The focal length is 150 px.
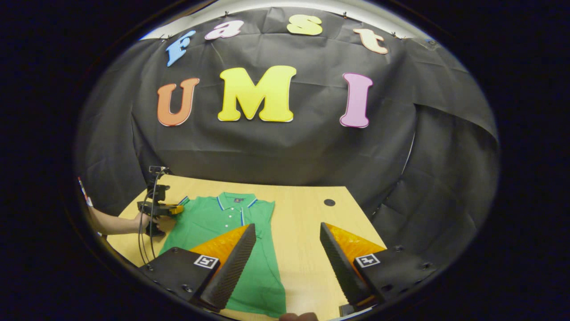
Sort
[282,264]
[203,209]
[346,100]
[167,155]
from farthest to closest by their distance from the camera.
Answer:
[167,155], [346,100], [203,209], [282,264]

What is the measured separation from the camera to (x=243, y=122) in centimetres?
60.4

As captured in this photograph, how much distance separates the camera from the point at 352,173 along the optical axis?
2.283ft

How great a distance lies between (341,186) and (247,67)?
0.852 metres

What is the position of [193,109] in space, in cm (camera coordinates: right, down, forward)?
(-46.4, -31.6, 56.2)

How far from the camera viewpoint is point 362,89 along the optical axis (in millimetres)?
509

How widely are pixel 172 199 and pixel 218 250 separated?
664 millimetres

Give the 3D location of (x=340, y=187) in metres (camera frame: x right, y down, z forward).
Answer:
(0.301, 0.143, 0.725)

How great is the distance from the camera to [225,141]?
0.634 meters

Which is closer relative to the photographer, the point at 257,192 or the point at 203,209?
the point at 203,209

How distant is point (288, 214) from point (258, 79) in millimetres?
671

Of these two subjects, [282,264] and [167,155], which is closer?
[282,264]

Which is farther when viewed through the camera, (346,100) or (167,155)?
(167,155)

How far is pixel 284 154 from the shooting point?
0.660m

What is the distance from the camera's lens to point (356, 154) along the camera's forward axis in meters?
0.648

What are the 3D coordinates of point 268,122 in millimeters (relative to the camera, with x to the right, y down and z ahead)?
(-73, -213, 604)

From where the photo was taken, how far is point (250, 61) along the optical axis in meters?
0.493

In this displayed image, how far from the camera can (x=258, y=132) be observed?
619 mm

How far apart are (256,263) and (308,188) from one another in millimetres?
488

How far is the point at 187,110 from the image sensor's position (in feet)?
1.823

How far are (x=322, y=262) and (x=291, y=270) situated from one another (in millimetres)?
93

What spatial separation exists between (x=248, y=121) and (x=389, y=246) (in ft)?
4.033

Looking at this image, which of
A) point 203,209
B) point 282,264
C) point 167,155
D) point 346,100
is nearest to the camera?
point 282,264
